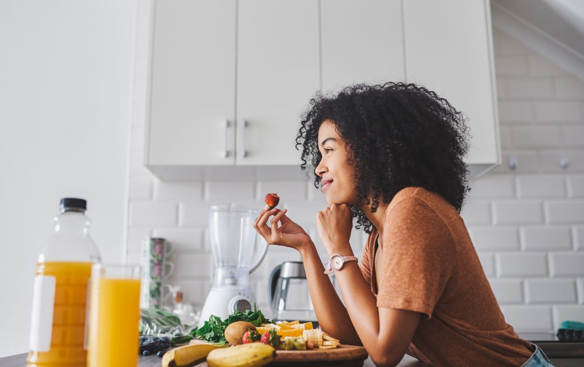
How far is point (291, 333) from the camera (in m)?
1.02
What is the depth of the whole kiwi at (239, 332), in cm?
102.1
